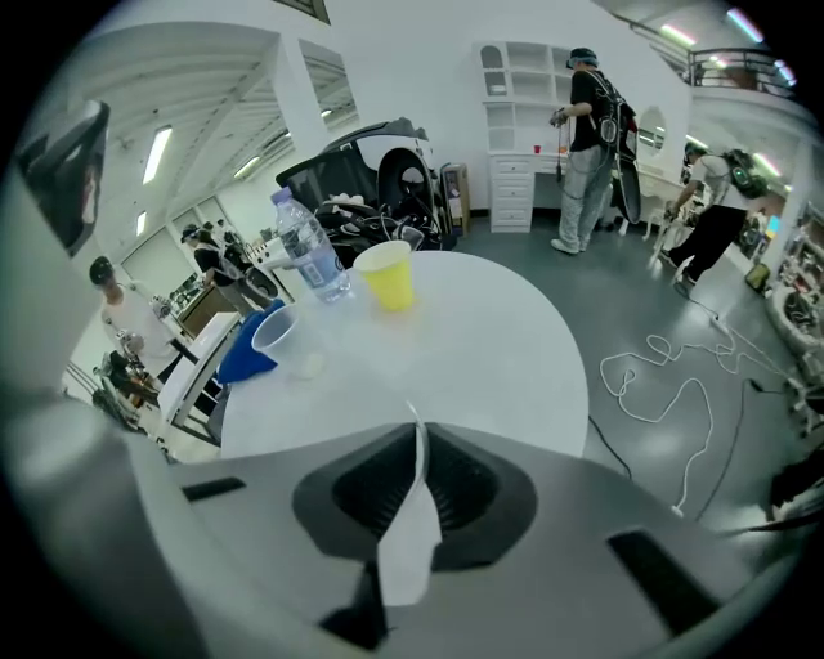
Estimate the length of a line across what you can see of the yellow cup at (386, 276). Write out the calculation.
Physical size ≈ 5.6 cm
Opposite edges: (364, 278), (410, 275)
Size in pixels = √((410 − 364)² + (278 − 275)²) = 46 px
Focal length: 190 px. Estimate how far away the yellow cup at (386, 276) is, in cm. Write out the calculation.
Depth = focal length × physical size ÷ size in pixels = 190 × 5.6 ÷ 46 = 23.1 cm
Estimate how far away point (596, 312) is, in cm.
95.8
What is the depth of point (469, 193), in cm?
192.4
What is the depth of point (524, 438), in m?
0.133
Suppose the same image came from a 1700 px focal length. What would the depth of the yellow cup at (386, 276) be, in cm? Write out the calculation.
Depth = focal length × physical size ÷ size in pixels = 1700 × 5.6 ÷ 46 = 207.0 cm
